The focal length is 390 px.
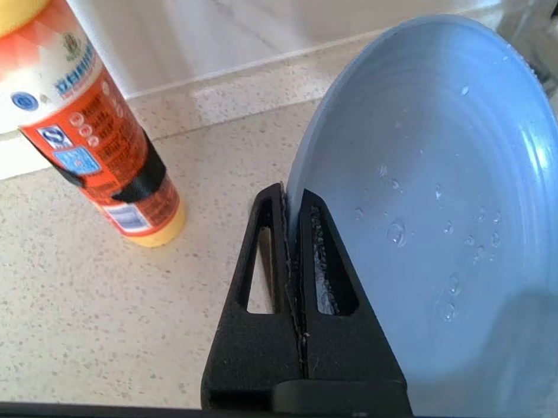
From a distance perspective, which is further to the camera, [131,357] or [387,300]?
[131,357]

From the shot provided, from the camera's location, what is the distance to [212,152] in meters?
0.356

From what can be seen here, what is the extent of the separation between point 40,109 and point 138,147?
64mm

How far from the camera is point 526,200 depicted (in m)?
0.221

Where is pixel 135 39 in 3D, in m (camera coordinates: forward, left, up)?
(0.292, 0.112, 0.132)

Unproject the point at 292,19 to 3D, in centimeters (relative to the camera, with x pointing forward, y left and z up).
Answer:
(30.9, -1.0, 15.1)

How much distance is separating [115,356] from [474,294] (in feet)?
0.755

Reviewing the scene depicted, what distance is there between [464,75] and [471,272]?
10.0 cm

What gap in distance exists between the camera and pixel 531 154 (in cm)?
21.8

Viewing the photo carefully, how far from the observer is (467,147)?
20.5 cm

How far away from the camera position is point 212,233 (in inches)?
12.16

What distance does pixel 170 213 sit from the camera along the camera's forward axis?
28.4 centimetres

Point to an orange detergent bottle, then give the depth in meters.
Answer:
(86,127), 0.192 meters

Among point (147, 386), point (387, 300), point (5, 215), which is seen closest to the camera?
point (387, 300)

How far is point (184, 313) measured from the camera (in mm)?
274

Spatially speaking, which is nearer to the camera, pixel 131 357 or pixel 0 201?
pixel 131 357

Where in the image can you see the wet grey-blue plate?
(436, 204)

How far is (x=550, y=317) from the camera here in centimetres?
21.4
